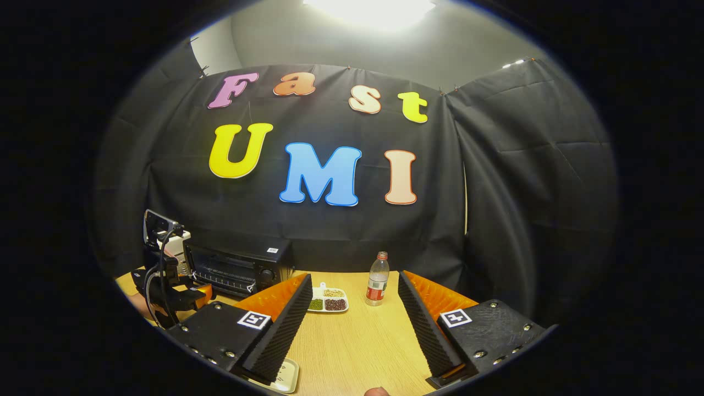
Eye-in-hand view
### Which is further off, pixel (484, 278) or pixel (267, 269)? Reply in plain English.
Comparing how far pixel (484, 278) and pixel (267, 269) are from the camera, the farther is pixel (484, 278).

### What's the camera depth reading for pixel (318, 177)? Answer in inches. Roughly is fine. Reply in plain English.
The scene depth at pixel (318, 177) is 29 inches.

### Find out if pixel (305, 192) is farther than 20 inches from the camera
Reply YES or NO.
YES

### Which one is more in the foreground, pixel (251, 308) or pixel (221, 224)? Reply in plain English.
Of pixel (251, 308) and pixel (221, 224), the camera is closer to pixel (251, 308).

### Give the depth of pixel (207, 235) relative to the camera. Answer in inches. Roughly is fine. Reply in plain English.
In camera coordinates, pixel (207, 235) has a depth of 18 inches.

### How far is pixel (221, 224) away from pixel (318, 177)? Answer in inches. Roughly is fine. Reply in plain English.
A straight line from pixel (221, 224) to pixel (318, 177) would be 21 inches long.

